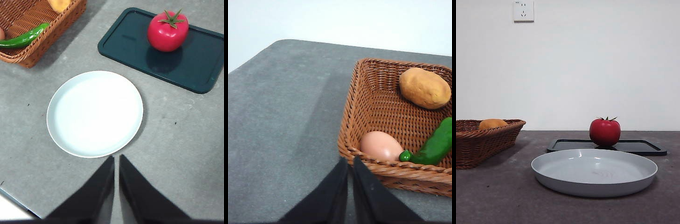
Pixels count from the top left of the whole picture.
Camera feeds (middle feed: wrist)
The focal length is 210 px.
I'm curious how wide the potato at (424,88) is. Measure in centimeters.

6.3 cm

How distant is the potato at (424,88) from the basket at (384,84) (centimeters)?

10.0 cm

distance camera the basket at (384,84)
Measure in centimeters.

43.4 cm

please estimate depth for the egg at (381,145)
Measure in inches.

9.5 in

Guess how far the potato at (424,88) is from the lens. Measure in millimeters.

351 mm

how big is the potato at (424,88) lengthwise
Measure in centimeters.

9.3 cm

